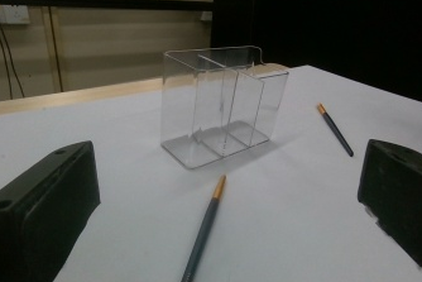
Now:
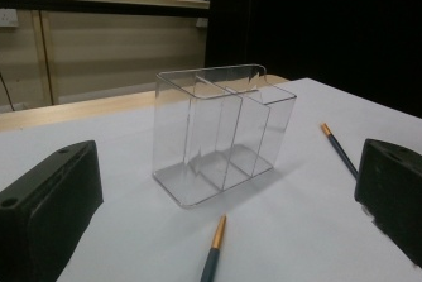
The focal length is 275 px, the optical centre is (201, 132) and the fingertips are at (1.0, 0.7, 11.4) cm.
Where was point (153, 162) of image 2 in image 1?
[161, 134]
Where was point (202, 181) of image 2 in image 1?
[205, 149]
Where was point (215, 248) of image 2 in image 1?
[215, 198]
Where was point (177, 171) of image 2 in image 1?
[182, 140]
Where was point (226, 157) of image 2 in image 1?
[225, 127]
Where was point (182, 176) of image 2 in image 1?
[187, 144]
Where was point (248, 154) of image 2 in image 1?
[245, 128]
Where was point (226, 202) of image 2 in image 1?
[226, 166]
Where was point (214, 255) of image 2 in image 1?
[214, 203]
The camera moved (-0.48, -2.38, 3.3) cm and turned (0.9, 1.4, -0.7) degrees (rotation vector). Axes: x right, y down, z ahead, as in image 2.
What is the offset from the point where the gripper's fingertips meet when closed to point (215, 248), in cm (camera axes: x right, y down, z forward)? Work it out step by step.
Same point in image 1: (215, 198)
Lens distortion: small
With the camera's turn undone = (215, 198) rotated by (-0.9, -1.4, 0.7) degrees = (207, 203)
Parallax in y = 203 − 248 = -45 px
Pixels from centre = 203 − 132 = 71 px
Depth = (focal length × move down − pixels from centre × move ahead) / parallax = (275 × (-2.38) − 71 × 3.3) / (-45) = (-654.5 − 234.3) / (-45) = -888.8 / (-45) = 19.8 cm
Right of the camera = (x − centre x) × depth / focal length = (215 − 201) × 19.8 / 275 = 1.0 cm
Down from the camera = (y − centre y) × depth / focal length = (248 − 132) × 19.8 / 275 = 8.4 cm
From the fingertips = (right, down, depth) − fingertips = (1.0, 8.4, 19.8) − (1.0, 0.7, 11.4) = (0.0, 7.7, 8.4) cm
Would the fingertips close on that exact spot? no
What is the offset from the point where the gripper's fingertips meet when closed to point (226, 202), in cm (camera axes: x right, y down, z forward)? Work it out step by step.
Same point in image 1: (226, 166)
Lens distortion: small
With the camera's turn undone = (226, 166) rotated by (-0.9, -1.4, 0.7) degrees = (219, 171)
Parallax in y = 171 − 202 = -31 px
Pixels from centre = 171 − 132 = 39 px
Depth = (focal length × move down − pixels from centre × move ahead) / parallax = (275 × (-2.38) − 39 × 3.3) / (-31) = (-654.5 − 128.7) / (-31) = -783.2 / (-31) = 25.3 cm
Right of the camera = (x − centre x) × depth / focal length = (226 − 201) × 25.3 / 275 = 2.3 cm
Down from the camera = (y − centre y) × depth / focal length = (202 − 132) × 25.3 / 275 = 6.4 cm
From the fingertips = (right, down, depth) − fingertips = (2.3, 6.4, 25.3) − (1.0, 0.7, 11.4) = (1.3, 5.7, 13.9) cm
Would the fingertips close on that exact spot? no
